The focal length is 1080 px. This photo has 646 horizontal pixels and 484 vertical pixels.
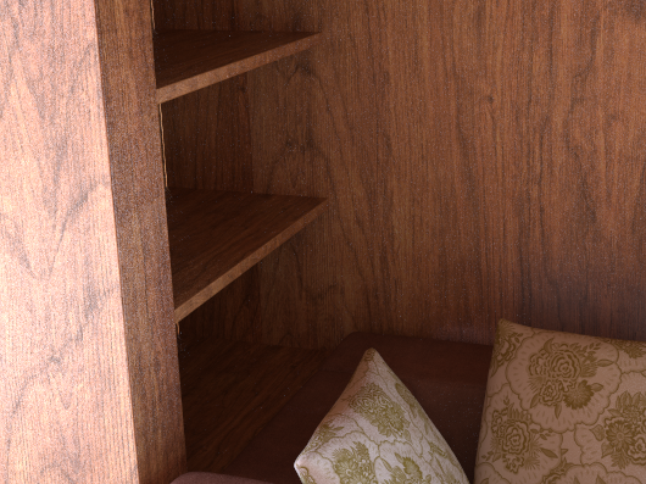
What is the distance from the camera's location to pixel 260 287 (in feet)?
8.57

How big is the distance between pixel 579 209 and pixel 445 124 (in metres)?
0.34

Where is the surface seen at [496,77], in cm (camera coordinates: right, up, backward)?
(36, 34, -223)

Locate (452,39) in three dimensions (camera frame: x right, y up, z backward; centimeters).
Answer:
(27, 43, -224)

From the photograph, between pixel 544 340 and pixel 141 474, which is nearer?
pixel 141 474

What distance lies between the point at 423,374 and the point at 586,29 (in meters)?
0.79

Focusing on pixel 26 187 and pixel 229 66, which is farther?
pixel 229 66

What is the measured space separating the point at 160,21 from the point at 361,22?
49 cm

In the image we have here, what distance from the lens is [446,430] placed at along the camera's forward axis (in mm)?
2236

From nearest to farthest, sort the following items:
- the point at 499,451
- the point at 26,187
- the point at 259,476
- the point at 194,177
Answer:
the point at 26,187
the point at 259,476
the point at 499,451
the point at 194,177

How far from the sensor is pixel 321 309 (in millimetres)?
2567

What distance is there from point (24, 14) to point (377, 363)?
0.88m

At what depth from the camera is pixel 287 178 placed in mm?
2494

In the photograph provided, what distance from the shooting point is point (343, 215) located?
247cm

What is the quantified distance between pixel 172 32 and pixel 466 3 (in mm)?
672

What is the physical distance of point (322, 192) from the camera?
8.10 ft

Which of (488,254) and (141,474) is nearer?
(141,474)

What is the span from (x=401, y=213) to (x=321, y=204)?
18cm

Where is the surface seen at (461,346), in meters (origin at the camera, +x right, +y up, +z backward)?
(0.31, -0.23, -2.41)

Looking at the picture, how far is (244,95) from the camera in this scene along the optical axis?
8.10 feet

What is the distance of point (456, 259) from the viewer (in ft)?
7.86

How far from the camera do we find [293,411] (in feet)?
7.09

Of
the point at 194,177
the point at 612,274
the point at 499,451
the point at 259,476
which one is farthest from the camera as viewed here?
the point at 194,177
